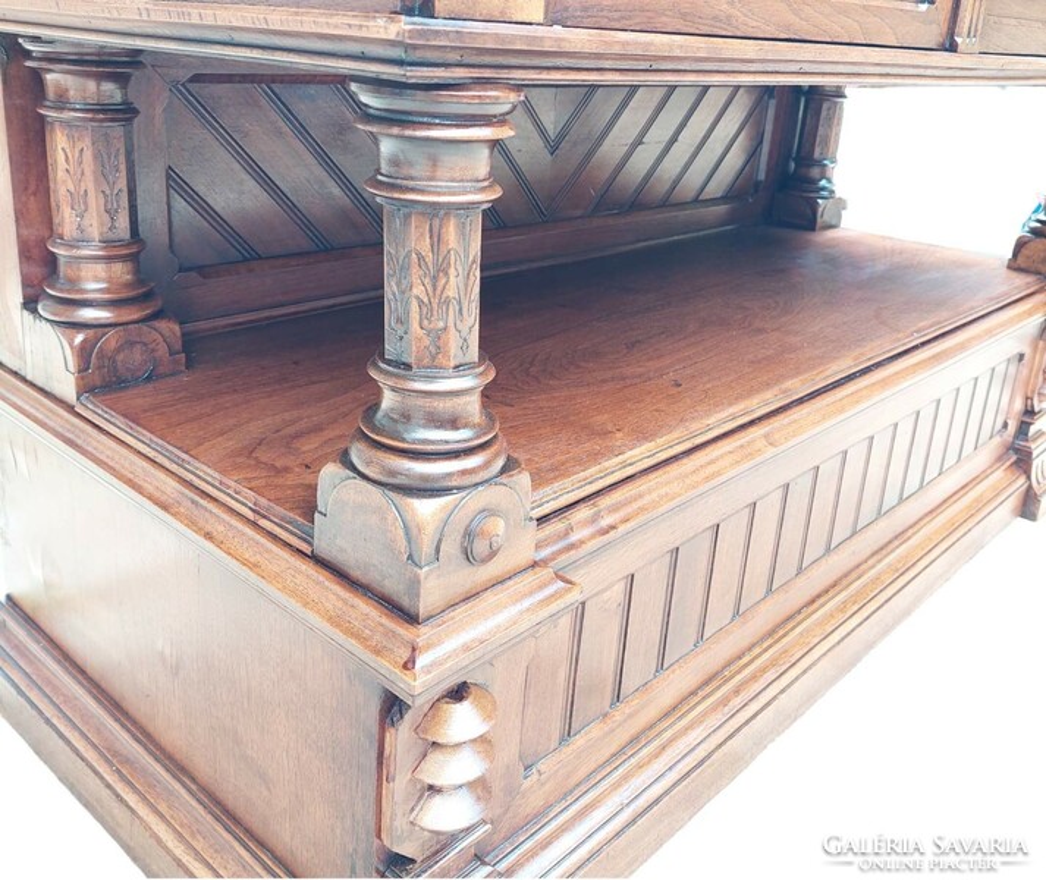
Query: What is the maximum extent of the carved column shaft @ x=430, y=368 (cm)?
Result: I'd say 37.4 centimetres.
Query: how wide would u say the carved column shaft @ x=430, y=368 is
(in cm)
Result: Looks like 8.4 centimetres.
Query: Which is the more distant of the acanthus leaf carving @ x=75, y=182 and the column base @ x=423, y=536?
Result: It would be the acanthus leaf carving.
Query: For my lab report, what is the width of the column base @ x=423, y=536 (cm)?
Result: roughly 9.2 centimetres
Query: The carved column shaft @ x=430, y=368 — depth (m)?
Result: About 1.149 metres.
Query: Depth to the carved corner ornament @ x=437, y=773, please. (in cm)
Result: Roughly 122.6 centimetres.
